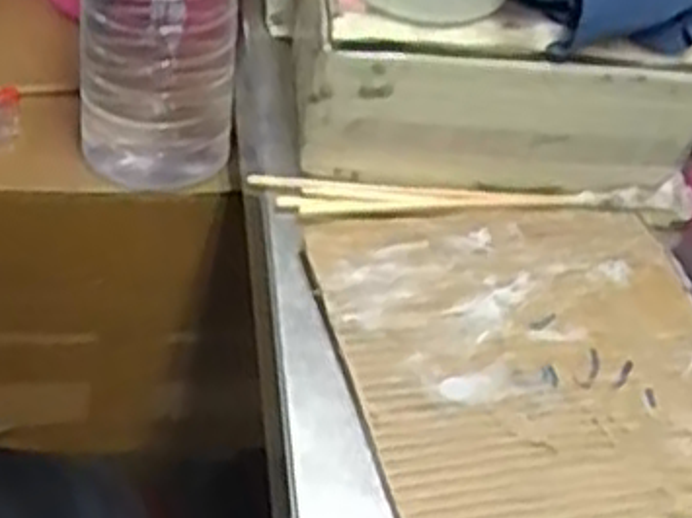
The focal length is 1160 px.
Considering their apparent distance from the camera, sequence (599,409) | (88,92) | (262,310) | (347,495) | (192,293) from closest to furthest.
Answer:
(347,495) → (599,409) → (262,310) → (88,92) → (192,293)

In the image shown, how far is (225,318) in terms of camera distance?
0.81 m

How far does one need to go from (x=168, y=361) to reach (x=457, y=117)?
0.34 meters

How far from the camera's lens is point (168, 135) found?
2.252 ft

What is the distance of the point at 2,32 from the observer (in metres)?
0.93

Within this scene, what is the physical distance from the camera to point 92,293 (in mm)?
757

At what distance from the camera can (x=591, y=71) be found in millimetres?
559

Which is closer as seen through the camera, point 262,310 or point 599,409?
point 599,409

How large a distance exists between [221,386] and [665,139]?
1.318 feet

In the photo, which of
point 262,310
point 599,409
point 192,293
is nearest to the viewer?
point 599,409

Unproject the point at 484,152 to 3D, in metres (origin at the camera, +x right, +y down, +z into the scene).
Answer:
(0.068, -0.053, 0.591)

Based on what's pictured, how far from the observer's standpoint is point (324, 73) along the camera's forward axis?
0.55 meters

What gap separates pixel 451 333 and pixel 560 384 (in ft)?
0.17

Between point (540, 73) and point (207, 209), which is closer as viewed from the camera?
point (540, 73)

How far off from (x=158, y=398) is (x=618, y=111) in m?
0.43

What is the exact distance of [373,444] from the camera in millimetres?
483

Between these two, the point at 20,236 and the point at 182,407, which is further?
the point at 182,407

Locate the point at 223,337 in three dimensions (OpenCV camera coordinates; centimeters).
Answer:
(-8.7, 5.6, 81.9)

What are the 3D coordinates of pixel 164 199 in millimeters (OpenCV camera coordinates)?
(-110, -36, 695)

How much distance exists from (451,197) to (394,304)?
8.1cm

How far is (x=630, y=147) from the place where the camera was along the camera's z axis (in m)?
0.59

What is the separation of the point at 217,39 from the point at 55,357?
285 mm

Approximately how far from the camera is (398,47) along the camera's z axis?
1.790ft
